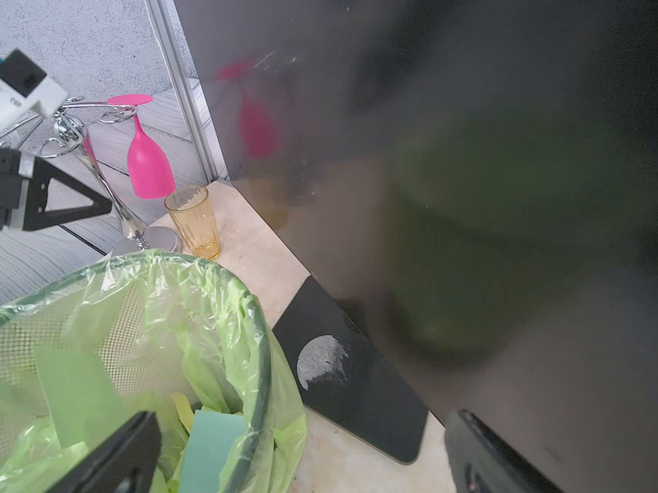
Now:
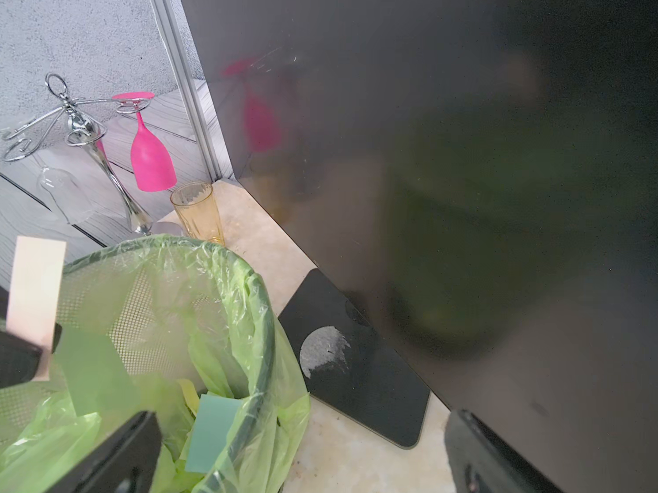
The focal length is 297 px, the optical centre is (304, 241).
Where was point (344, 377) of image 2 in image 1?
[343, 389]
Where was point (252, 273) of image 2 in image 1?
[247, 294]
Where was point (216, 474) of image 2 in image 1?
out of view
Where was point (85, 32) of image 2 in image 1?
[75, 30]
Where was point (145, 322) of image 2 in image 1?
[136, 339]
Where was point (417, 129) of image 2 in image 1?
[425, 154]
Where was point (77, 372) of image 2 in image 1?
[63, 398]
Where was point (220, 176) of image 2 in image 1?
[216, 177]
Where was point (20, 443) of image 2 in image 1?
[0, 480]
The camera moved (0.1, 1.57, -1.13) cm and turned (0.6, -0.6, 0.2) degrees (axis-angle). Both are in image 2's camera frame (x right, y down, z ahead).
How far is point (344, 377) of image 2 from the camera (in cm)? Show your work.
In image 1: (343, 389)
Lens distortion: small, but non-square pixels can throw off triangulation
Depth by eye ≈ 41.7 cm
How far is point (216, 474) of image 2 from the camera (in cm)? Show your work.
In image 1: out of view, so can't triangulate
Depth by eye ≈ 14.9 cm
